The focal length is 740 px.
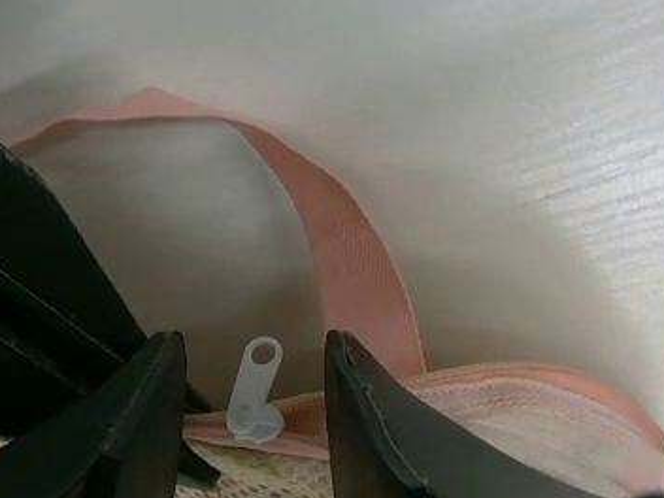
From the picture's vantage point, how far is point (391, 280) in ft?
0.563

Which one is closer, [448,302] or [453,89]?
[453,89]

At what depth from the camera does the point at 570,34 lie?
165 millimetres

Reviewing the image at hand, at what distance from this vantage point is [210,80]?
18.4 cm

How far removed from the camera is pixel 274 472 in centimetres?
15.3

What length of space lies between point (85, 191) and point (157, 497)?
0.121 meters

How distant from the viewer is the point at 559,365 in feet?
0.679

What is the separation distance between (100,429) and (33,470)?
0.048 feet

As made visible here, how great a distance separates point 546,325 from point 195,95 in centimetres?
11.0

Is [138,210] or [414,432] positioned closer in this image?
[414,432]

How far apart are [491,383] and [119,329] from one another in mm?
80

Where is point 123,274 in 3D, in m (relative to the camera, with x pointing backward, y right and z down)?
(-0.219, -0.064, 0.008)

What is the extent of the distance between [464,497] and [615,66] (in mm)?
125

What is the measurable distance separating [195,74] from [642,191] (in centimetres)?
11.1

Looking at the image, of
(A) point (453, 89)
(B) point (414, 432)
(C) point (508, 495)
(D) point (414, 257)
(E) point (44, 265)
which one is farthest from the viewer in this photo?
(D) point (414, 257)

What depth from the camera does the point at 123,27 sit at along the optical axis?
0.181 meters

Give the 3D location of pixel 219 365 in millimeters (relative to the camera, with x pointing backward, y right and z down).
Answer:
(-229, -36, 36)

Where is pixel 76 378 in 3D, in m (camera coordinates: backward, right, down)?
(-0.133, -0.048, 0.024)

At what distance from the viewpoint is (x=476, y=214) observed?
190 millimetres

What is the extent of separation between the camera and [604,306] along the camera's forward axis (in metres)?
0.196

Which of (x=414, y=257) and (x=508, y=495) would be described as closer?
(x=508, y=495)

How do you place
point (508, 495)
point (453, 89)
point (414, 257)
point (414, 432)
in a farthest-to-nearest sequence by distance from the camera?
point (414, 257)
point (453, 89)
point (414, 432)
point (508, 495)

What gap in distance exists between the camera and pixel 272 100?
0.184 meters
